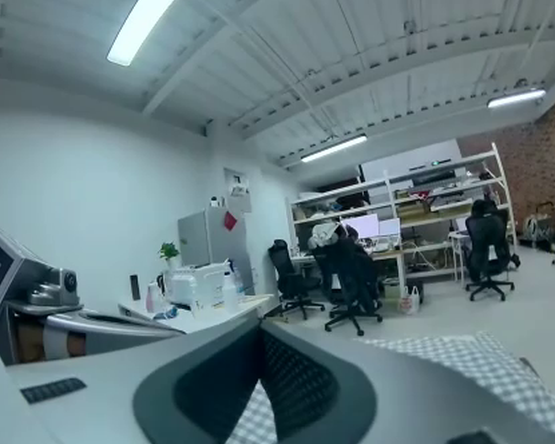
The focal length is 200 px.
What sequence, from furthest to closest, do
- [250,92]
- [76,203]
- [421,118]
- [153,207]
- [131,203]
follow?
1. [421,118]
2. [250,92]
3. [153,207]
4. [131,203]
5. [76,203]

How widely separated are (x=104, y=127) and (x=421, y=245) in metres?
4.535

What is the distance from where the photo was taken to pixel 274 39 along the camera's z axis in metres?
1.468

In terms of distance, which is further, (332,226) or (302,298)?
(302,298)

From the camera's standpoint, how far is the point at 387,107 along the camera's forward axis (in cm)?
278.4

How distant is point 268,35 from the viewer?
141.3 centimetres

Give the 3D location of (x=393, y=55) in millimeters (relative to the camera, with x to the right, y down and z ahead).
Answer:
(1350, -1862, 1707)

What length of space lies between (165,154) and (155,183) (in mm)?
388

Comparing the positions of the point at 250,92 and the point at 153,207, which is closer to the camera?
the point at 153,207

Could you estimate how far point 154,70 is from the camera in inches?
55.94

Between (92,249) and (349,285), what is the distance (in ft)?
7.929

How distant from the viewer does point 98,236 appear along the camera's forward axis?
50.68 inches

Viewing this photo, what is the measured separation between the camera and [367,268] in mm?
1928

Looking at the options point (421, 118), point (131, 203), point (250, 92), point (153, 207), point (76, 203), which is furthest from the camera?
point (421, 118)

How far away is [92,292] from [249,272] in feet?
4.786

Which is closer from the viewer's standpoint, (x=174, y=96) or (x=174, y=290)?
(x=174, y=290)

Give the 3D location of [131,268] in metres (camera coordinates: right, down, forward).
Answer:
(-1.287, 0.416, 1.487)

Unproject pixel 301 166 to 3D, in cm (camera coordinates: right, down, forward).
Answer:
(56.5, -128.2, 452.2)

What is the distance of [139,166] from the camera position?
169.0 cm

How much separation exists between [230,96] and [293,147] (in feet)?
6.339

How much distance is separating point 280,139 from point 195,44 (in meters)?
2.342

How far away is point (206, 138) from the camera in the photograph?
2543mm

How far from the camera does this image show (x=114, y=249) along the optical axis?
4.554 ft
